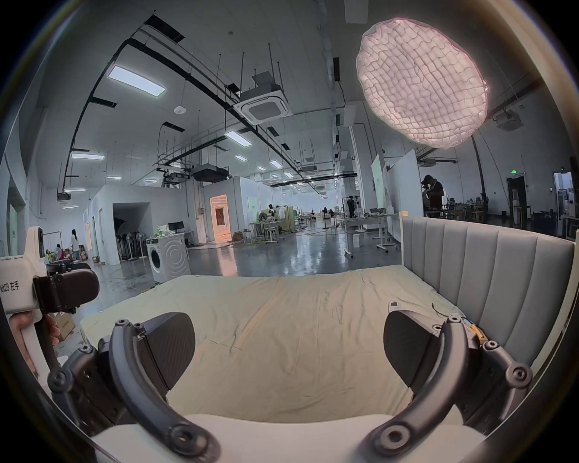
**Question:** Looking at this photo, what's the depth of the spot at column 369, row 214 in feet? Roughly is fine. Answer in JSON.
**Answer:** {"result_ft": 11}

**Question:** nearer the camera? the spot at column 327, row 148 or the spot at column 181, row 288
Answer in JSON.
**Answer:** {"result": "spot at column 181, row 288"}

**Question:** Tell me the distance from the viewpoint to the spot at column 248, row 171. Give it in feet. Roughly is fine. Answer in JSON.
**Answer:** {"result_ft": 25}

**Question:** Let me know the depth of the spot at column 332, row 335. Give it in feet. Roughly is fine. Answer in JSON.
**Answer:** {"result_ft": 2}

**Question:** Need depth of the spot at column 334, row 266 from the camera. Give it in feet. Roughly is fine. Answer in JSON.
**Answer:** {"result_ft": 9}

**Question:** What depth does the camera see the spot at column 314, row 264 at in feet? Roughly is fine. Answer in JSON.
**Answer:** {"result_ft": 10}

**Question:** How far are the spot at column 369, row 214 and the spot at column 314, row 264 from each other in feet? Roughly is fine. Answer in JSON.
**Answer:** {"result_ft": 5}

